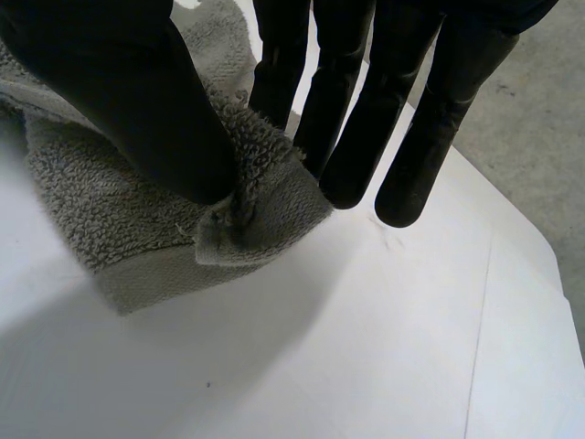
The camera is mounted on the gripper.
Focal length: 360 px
Judging by eye, the surface at (370, 312) is 216 mm from the camera.
Between the surface at (540, 305) and the surface at (161, 422), the one more in the foreground is the surface at (161, 422).
The depth of the surface at (551, 286) is 429 mm.
The range from the camera to the surface at (39, 320) is 121 mm.
The surface at (488, 297) sits 314 mm from the camera.
The surface at (117, 323) lies at roughly 135 mm from the camera.
The direct distance between the surface at (39, 320) and the surface at (488, 297) works out to 325 mm.
